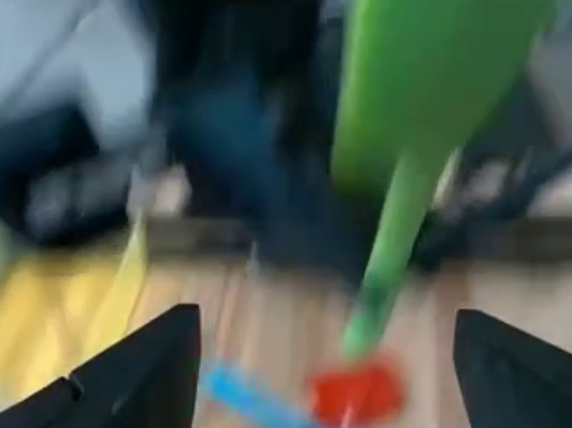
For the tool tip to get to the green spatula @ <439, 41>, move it 15 millimetres to the right, 54 millimetres up and 4 millimetres back.
